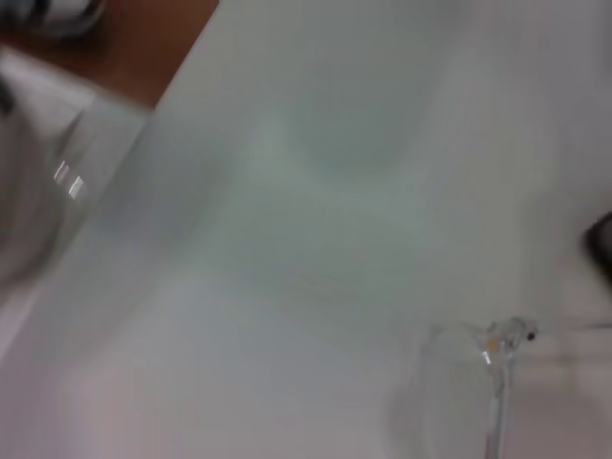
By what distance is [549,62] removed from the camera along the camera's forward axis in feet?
1.087

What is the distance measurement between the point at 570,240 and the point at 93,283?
0.237m

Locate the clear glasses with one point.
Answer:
[497, 356]

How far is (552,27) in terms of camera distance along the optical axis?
341 mm

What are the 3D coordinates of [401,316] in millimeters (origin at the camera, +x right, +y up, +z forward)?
(43, -41, 280)

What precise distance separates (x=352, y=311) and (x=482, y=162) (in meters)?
0.107

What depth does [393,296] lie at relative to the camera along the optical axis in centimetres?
28.1

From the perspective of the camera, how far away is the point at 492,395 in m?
0.279

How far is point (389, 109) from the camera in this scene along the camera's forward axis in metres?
0.305

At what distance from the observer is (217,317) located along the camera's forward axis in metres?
0.269

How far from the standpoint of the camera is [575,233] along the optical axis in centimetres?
30.6

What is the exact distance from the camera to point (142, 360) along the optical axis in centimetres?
26.0

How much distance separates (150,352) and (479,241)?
168 millimetres

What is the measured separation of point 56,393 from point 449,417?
176 millimetres

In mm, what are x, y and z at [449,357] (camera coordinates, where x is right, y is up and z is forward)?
(66, -60, 280)
